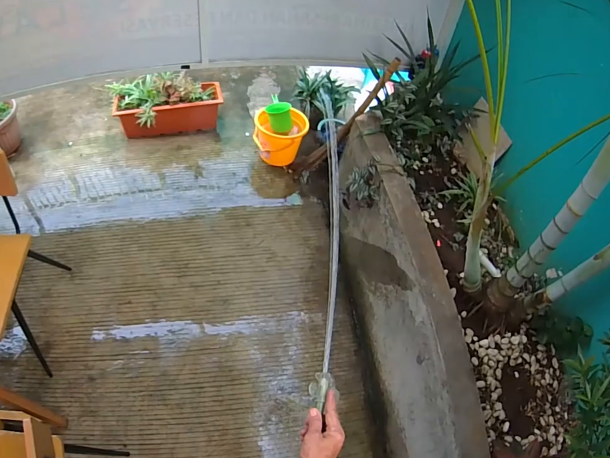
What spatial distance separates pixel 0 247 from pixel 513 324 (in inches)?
75.57

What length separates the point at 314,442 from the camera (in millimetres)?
583

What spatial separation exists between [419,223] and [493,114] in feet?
1.837

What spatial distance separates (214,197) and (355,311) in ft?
3.103

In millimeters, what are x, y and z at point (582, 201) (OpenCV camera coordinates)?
(740, -88, 808)

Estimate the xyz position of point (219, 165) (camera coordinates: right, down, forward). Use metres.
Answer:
(-0.479, -0.370, 2.146)

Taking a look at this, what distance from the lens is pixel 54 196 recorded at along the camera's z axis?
6.046 ft

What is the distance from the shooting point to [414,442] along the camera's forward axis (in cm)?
114.3

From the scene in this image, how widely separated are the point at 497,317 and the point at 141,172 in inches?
73.61

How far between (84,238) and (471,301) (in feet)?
5.640

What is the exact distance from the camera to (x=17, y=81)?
56.21 inches

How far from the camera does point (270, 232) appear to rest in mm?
1919

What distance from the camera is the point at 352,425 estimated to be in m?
1.403

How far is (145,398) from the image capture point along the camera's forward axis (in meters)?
1.306

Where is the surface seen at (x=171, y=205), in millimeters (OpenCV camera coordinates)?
(-697, -130, 1929)

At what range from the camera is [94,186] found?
1.909m

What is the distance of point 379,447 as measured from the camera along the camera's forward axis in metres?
1.337
